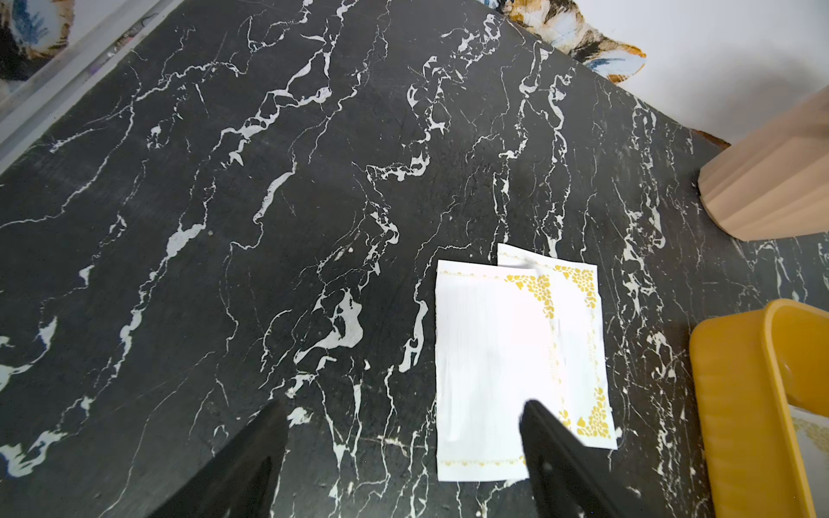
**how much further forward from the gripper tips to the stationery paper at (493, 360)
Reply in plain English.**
The forward offset of the stationery paper at (493, 360) from the gripper's fingertips along the approach axis is 10.2 centimetres.

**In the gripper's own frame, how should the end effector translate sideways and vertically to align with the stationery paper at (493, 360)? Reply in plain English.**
The alignment correction needed for the stationery paper at (493, 360) in the gripper's own frame is 6.8 centimetres right and 8.2 centimetres down.

